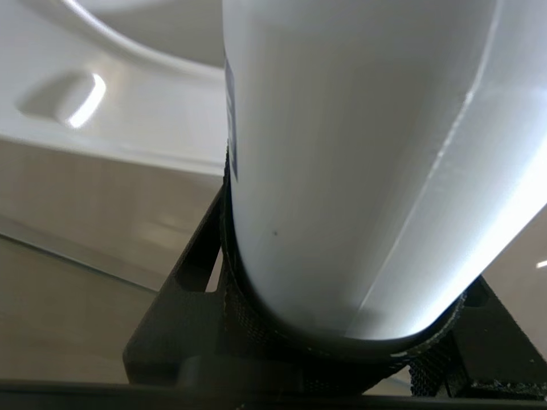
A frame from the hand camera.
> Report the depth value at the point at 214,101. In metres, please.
0.238
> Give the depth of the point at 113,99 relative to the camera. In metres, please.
0.243
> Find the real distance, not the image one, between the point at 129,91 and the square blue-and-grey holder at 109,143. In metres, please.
no square blue-and-grey holder in this image
